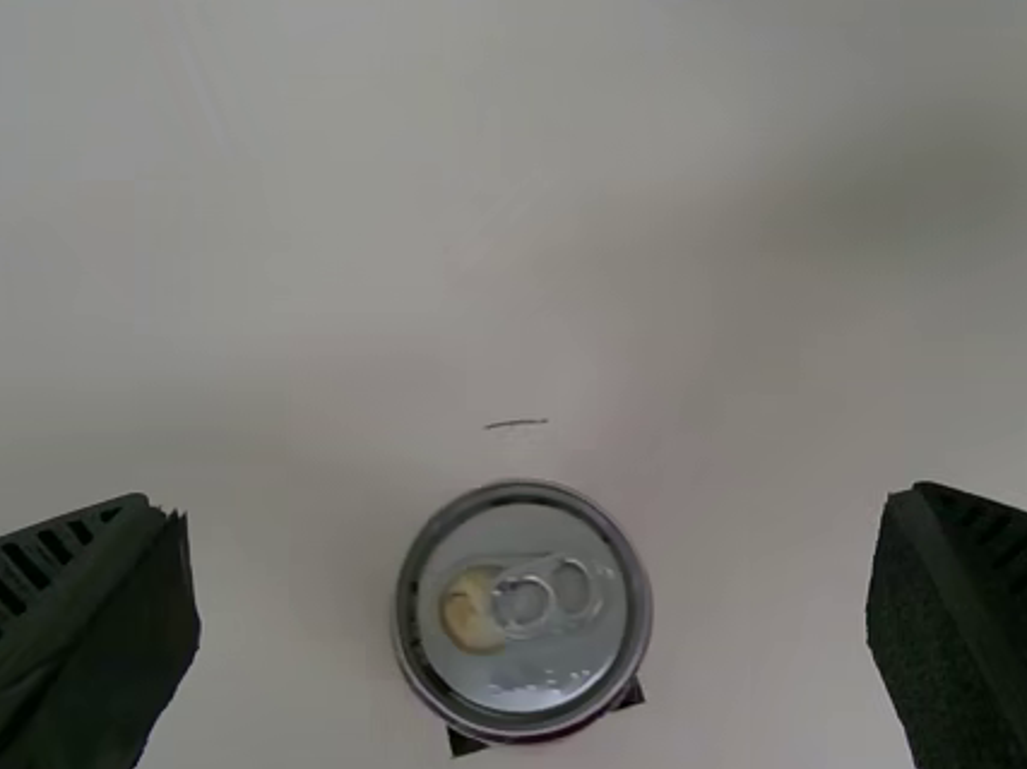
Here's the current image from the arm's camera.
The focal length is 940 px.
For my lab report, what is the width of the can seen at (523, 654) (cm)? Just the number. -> 9.4
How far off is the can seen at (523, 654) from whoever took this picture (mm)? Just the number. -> 336
